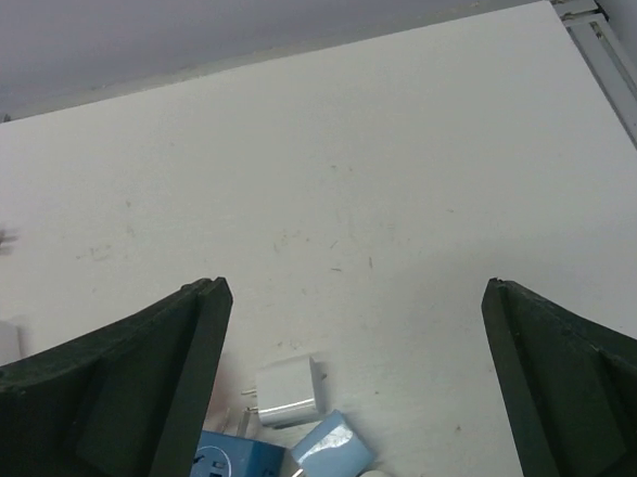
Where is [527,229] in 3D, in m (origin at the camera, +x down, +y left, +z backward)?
(-0.008, -0.180, -0.388)

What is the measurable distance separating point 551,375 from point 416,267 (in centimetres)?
30.1

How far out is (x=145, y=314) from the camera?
11.3 cm

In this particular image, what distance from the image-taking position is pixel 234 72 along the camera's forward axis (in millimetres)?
549

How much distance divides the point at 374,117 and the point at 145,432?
423 mm

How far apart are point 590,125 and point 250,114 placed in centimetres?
34.5

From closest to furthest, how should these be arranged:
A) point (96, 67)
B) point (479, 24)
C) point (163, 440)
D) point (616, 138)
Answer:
point (163, 440) → point (616, 138) → point (479, 24) → point (96, 67)

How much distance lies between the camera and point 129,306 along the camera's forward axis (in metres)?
0.43

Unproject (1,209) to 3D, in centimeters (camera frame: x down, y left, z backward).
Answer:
(-3.0, 32.8, -51.9)

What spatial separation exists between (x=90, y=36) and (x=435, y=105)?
39.0 centimetres

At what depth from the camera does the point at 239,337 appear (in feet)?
1.31

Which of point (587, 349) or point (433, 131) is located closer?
point (587, 349)

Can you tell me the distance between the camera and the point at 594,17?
0.49 metres

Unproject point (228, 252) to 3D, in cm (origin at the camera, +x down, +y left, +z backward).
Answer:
(1.2, 8.0, -43.8)

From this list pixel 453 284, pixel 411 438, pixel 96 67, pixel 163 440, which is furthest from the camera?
pixel 96 67

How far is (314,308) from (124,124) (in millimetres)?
318

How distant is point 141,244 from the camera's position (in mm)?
462

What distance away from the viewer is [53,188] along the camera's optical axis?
1.702 ft

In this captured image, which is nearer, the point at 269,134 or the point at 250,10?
the point at 269,134

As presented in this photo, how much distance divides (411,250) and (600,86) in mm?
269

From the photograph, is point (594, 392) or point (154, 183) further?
point (154, 183)

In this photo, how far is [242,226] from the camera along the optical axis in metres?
0.45

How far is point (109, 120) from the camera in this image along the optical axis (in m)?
0.55
